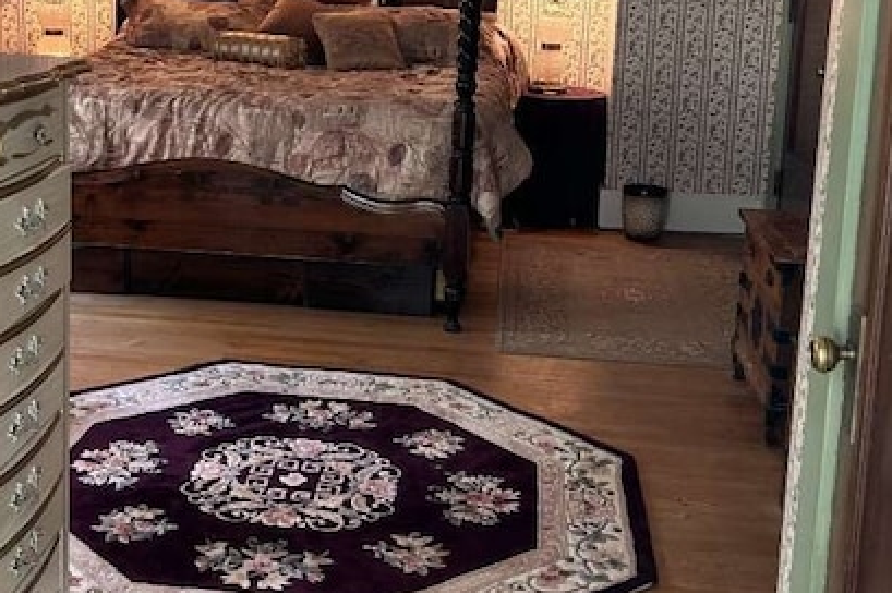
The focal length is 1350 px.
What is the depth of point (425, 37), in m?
6.24
